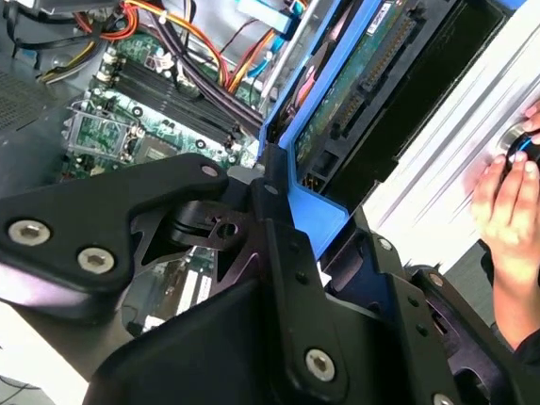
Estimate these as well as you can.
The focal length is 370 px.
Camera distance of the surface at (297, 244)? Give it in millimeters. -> roughly 92mm
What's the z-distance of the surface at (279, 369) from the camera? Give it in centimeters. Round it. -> roughly 6cm
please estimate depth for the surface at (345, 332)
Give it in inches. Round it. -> roughly 3in
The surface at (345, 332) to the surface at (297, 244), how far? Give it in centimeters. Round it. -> roughly 2cm
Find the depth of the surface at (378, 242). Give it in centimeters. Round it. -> roughly 13cm
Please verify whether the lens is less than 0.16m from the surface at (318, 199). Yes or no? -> yes
